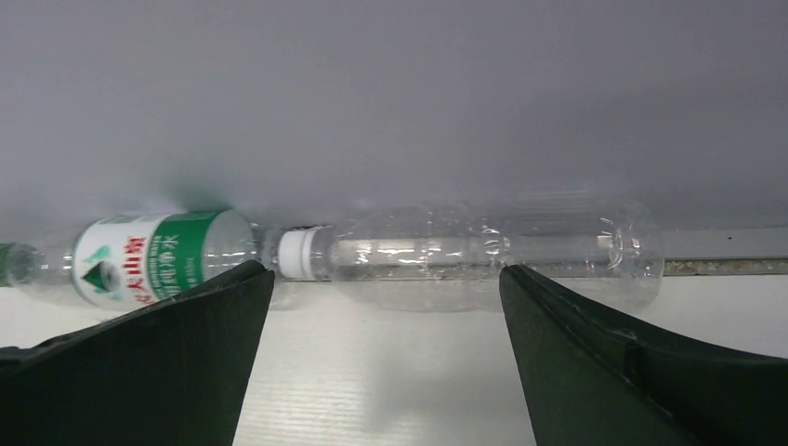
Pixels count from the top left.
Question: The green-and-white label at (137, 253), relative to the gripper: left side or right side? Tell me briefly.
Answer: For the green-and-white label at (137, 253), it's left.

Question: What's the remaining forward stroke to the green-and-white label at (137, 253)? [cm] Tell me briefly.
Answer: Approximately 5.8 centimeters.

